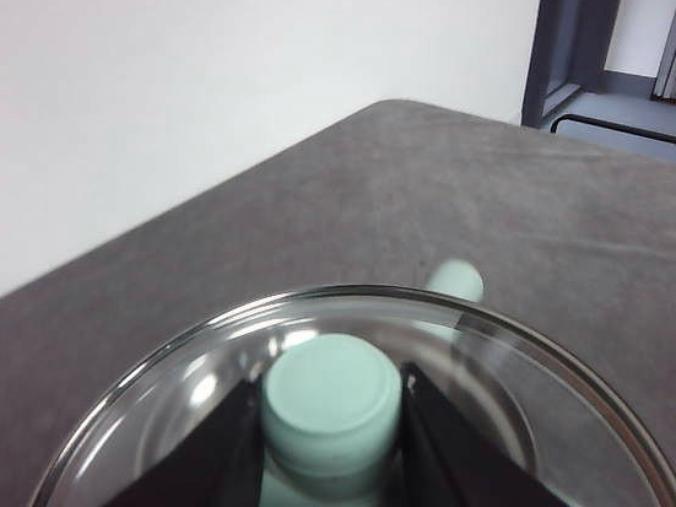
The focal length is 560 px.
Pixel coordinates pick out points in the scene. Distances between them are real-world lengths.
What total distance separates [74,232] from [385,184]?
35.3 cm

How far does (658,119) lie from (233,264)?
2.82 meters

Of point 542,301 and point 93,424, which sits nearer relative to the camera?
point 93,424

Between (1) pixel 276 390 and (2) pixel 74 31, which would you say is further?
(2) pixel 74 31

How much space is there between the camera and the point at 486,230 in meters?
0.60

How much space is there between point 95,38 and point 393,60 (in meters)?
0.51

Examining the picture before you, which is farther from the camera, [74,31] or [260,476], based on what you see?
[74,31]

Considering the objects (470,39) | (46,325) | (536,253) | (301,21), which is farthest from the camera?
(470,39)

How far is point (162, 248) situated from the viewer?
0.58 metres

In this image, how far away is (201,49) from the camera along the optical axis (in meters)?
0.61

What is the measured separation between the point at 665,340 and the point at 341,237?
30.8 centimetres

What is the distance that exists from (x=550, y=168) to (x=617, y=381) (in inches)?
13.79

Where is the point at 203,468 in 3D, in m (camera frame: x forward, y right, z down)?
(0.082, -0.020, 0.032)

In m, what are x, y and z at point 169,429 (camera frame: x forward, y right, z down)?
(0.174, -0.052, 0.055)

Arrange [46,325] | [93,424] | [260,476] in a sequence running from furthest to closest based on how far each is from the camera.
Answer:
[46,325]
[93,424]
[260,476]

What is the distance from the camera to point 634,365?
0.44m

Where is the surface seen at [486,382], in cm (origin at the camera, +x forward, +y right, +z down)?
(19.4, 5.1, 4.5)

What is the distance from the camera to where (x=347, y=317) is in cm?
20.7

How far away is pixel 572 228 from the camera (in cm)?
59.7

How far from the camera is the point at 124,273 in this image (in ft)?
1.80

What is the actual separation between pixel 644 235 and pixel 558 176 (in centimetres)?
13.9

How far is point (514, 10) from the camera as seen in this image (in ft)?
3.98

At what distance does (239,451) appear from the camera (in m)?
0.09
